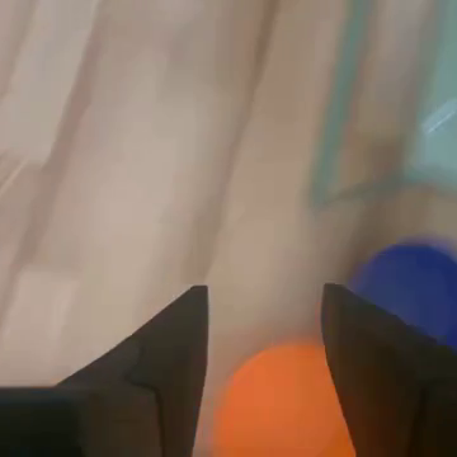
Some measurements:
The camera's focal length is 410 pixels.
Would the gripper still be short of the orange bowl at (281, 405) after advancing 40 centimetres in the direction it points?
no
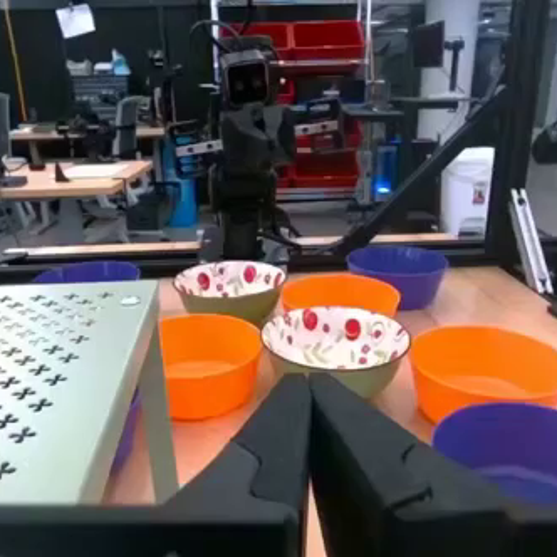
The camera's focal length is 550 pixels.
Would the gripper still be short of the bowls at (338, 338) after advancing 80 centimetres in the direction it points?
no
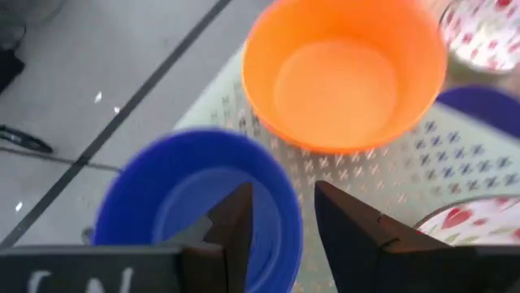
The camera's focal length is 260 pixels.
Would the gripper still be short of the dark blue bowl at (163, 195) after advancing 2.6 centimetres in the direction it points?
yes
